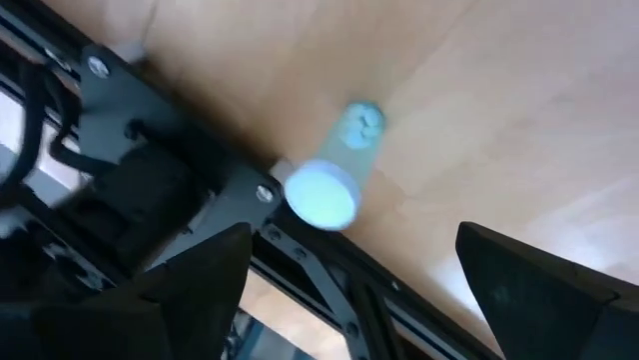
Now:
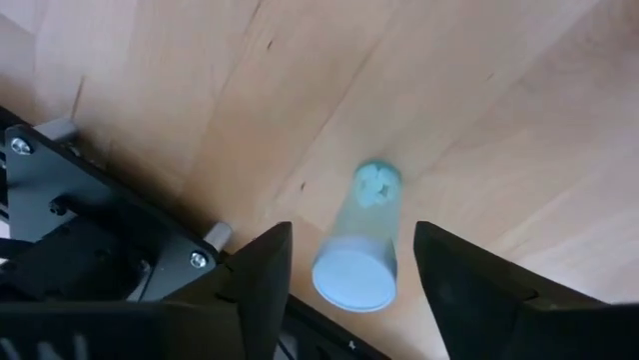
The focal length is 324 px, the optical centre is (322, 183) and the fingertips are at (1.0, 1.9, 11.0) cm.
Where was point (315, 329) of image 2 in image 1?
[360, 266]
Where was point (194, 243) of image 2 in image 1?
[260, 177]
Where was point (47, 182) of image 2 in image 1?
[121, 106]
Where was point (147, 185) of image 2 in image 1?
[212, 116]
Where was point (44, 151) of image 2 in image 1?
[121, 74]
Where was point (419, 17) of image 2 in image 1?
out of view
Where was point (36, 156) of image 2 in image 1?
[112, 78]
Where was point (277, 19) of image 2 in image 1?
out of view
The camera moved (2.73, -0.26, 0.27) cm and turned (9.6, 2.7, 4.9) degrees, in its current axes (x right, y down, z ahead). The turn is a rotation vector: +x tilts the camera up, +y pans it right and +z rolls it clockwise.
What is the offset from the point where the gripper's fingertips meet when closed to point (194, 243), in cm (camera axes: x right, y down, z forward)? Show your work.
Match in image 1: (260, 177)
Lens distortion: small
Corrected for the turn = (260, 177) rotated by (-9.6, -2.7, -4.9) degrees = (245, 238)
Shift in x = 245 − 194 = 51 px
Pixels from centre = 245 − 322 = -77 px
Depth = (focal length × move right − pixels from centre × move ahead) ÷ shift = (324 × 2.73 − (-77) × 0.27) ÷ 51 = (884.52 − (-20.79)) ÷ 51 = 905.31 ÷ 51 = 17.8 cm
Right of the camera = (x − centre x) × depth ÷ focal length = (194 − 322) × 17.8 ÷ 324 = -7.0 cm
Down from the camera = (y − centre y) × depth ÷ focal length = (243 − 183) × 17.8 ÷ 324 = 3.3 cm
From the fingertips = (right, down, depth) − fingertips = (-7.0, 3.3, 17.8) − (1.0, 1.9, 11.0) = (-8.0, 1.4, 6.8) cm
Between the fingers? no
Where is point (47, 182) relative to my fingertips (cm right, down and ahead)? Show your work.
Match in image 1: (121, 106)
Lens distortion: small
Corrected for the turn = (121, 106) rotated by (-9.6, -2.7, -4.9) degrees = (100, 178)
Shift in x = 100 − 47 = 53 px
Pixels from centre = 100 − 322 = -222 px
Depth = (focal length × move right − pixels from centre × move ahead) ÷ shift = (324 × 2.73 − (-222) × 0.27) ÷ 53 = (884.52 − (-59.94)) ÷ 53 = 944.46 ÷ 53 = 17.8 cm
Right of the camera ≈ -15.3 cm
Down from the camera ≈ -0.1 cm
From the fingertips = (right, down, depth) − fingertips = (-15.3, -0.1, 17.8) − (1.0, 1.9, 11.0) = (-16.3, -2.0, 6.8) cm
Between the fingers? no
